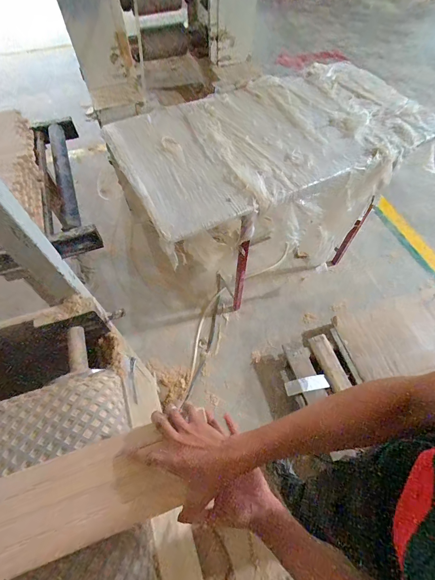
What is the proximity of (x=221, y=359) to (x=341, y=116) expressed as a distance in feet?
4.05

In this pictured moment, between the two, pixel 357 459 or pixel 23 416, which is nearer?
pixel 357 459

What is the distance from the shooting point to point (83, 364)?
589 millimetres

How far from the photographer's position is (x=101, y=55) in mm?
1184

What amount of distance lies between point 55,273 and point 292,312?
1.33 m

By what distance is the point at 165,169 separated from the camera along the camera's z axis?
39.55 inches

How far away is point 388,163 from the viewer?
1.07 metres

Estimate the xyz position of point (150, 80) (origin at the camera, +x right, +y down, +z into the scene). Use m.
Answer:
(-0.381, -1.185, 1.620)

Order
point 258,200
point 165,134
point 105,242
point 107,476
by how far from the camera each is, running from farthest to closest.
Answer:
point 105,242, point 165,134, point 258,200, point 107,476

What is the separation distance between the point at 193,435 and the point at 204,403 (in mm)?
933

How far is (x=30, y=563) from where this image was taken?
1.229 ft

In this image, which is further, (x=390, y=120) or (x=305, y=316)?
(x=305, y=316)

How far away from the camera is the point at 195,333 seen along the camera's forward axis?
5.001ft

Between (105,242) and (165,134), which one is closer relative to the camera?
(165,134)

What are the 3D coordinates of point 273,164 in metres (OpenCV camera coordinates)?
(0.194, -0.436, 1.000)

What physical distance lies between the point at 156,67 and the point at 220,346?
1.54 metres

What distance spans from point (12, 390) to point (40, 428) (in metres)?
0.15

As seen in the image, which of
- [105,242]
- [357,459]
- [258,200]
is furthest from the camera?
[105,242]

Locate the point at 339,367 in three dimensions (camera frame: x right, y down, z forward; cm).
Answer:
(56.6, 36.0, 133.4)

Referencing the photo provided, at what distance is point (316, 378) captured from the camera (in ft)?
4.35

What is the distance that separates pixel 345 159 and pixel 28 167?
108.6cm

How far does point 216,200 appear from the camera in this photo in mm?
931

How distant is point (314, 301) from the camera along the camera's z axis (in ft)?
5.48
